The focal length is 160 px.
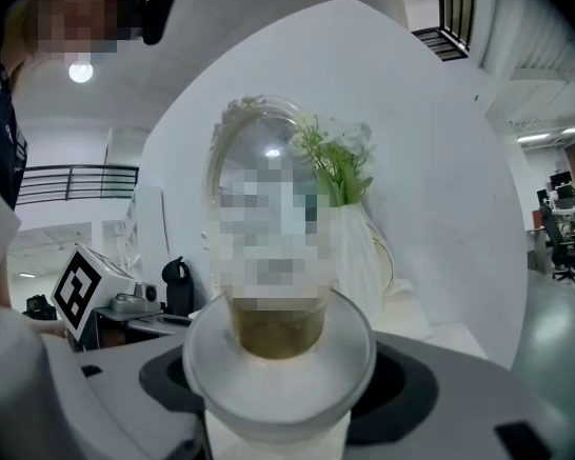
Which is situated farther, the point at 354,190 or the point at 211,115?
the point at 211,115

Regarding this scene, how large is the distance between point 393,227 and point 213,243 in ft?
1.961

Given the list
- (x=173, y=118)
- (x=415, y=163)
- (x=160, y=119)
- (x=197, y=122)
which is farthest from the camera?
(x=160, y=119)

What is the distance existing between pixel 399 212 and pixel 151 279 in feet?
5.106

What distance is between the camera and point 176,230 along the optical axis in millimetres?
1036

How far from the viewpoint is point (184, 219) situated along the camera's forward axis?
936 mm

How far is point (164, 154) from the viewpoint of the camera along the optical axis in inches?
49.08

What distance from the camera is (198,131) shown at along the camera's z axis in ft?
2.740

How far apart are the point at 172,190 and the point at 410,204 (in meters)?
1.440

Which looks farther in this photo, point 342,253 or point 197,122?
point 197,122

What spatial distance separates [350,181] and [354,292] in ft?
0.567

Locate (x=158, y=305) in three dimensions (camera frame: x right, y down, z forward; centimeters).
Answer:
(-15.8, 8.9, 14.8)

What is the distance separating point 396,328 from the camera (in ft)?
0.634

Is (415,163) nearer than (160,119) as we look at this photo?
Yes

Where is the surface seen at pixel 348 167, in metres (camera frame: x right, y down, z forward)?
(0.093, -0.097, 0.232)

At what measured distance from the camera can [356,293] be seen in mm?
227

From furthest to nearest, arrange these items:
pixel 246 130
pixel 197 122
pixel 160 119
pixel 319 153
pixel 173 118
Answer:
1. pixel 160 119
2. pixel 173 118
3. pixel 197 122
4. pixel 246 130
5. pixel 319 153

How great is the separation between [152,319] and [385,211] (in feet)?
1.462

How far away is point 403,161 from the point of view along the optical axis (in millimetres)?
307

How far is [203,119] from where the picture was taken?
31.60 inches

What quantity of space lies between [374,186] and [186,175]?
1055mm

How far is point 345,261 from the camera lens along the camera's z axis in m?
0.237

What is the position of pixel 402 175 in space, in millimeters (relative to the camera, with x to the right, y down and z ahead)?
(259, -129, 311)
